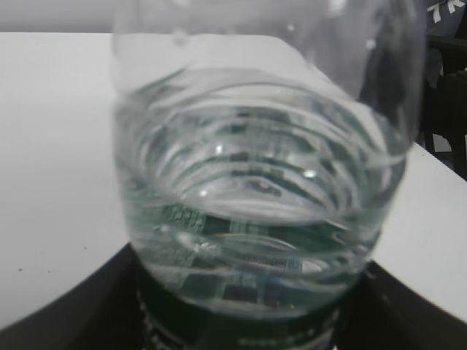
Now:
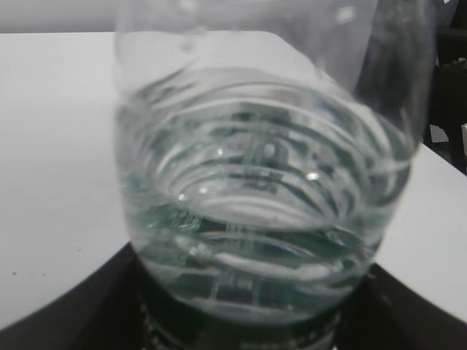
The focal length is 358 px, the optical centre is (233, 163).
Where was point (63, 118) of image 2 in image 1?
[68, 118]
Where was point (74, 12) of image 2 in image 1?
[80, 14]
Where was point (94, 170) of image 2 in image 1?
[98, 171]
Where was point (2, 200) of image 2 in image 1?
[8, 198]
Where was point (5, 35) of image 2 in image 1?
[12, 35]
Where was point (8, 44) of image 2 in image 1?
[15, 44]
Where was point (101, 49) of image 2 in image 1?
[107, 51]
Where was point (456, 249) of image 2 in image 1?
[455, 255]
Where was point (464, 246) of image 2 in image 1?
[463, 253]
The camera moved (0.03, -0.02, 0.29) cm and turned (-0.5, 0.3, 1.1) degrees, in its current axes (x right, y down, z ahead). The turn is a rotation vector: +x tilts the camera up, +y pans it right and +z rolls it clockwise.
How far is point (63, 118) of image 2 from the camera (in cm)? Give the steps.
In image 1: (68, 118)
Lens distortion: small
Corrected for the turn = (68, 118) rotated by (0.5, -0.3, -1.1) degrees = (65, 118)
Shift in x = 65 - 63 = 2 px, too small to triangulate
Depth ~ 27.3 cm
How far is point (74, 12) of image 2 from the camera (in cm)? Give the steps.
In image 1: (80, 14)
Lens distortion: small
Corrected for the turn = (80, 14) rotated by (0.5, -0.3, -1.1) degrees = (74, 13)
Shift in y = 13 - 12 = 1 px, too small to triangulate
Depth ~ 49.4 cm
